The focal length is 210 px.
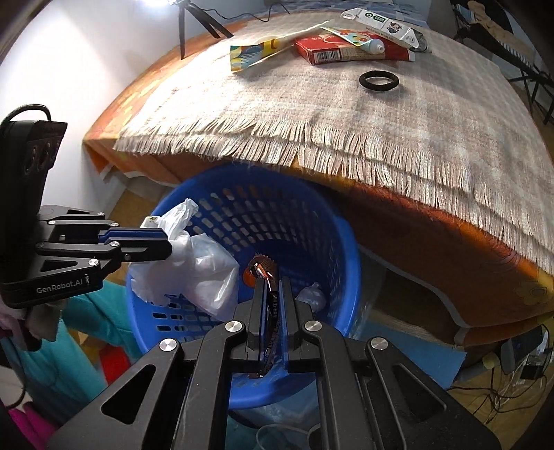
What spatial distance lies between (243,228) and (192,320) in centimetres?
16.9

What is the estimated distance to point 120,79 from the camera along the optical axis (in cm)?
51.6

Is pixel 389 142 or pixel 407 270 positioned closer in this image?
pixel 389 142

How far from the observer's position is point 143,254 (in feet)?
0.452

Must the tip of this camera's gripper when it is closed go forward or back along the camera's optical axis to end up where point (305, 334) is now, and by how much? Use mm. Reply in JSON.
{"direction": "back", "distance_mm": 54}

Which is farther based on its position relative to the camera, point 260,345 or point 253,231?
point 253,231

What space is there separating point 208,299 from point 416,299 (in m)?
0.373

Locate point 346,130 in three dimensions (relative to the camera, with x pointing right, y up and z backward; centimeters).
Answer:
(5.7, 7.6, -14.4)

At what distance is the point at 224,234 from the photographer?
34.0 cm

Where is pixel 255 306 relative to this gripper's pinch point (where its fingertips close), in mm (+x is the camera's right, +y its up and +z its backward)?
(-9, 1, 35)

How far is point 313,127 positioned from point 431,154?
95 mm

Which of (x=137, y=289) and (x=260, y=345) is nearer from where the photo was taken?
(x=260, y=345)

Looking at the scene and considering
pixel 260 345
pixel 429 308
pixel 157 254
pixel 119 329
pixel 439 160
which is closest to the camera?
pixel 260 345

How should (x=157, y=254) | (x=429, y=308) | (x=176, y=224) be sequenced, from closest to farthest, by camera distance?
(x=157, y=254) → (x=176, y=224) → (x=429, y=308)

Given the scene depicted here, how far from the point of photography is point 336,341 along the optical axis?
0.068m

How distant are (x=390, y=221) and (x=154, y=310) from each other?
0.902 ft

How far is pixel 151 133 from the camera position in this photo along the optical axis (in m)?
0.228

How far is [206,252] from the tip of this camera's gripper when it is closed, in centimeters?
9.1

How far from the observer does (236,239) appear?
36.6 cm

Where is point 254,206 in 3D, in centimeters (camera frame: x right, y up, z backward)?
(-2.5, 3.3, -29.7)

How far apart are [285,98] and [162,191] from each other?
611 mm

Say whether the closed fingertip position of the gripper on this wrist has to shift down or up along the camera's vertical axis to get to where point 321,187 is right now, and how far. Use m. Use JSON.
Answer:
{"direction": "up", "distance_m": 0.075}

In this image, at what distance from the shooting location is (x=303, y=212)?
240mm

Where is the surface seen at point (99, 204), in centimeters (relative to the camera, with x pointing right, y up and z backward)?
(-72.0, 10.7, -66.5)

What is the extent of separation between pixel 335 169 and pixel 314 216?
0.282 feet

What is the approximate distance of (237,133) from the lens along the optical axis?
17.3cm

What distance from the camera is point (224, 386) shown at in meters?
0.050
